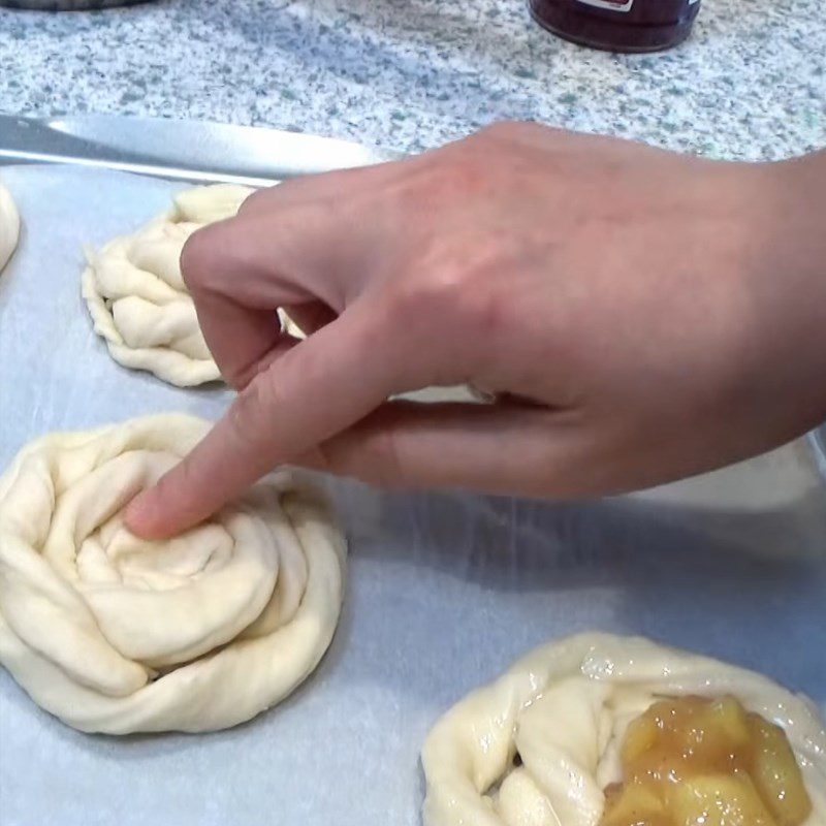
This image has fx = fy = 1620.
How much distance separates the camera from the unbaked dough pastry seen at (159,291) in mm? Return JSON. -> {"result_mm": 620}
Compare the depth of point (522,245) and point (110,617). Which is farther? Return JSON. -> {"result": "point (110,617)"}
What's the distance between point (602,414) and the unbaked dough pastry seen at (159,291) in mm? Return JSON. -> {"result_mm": 234}
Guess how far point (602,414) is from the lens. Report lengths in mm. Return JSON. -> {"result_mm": 446}
